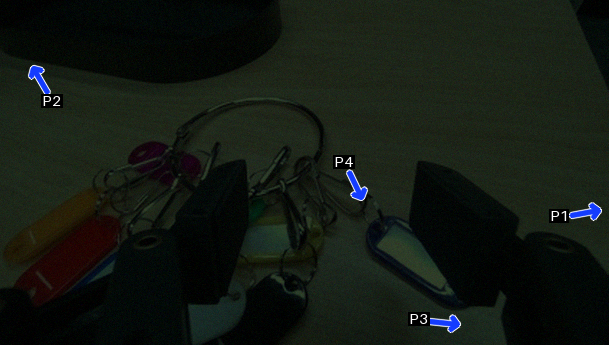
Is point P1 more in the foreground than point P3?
No

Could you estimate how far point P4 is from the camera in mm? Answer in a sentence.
Along the camera's viewing axis, point P4 is 138 millimetres out.

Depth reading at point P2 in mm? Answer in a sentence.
From the lens, point P2 is about 259 millimetres away.

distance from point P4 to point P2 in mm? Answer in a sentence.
Point P4 and point P2 are 295 millimetres apart.

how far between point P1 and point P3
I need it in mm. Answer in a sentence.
The Euclidean distance from point P1 to point P3 measures 88 millimetres.

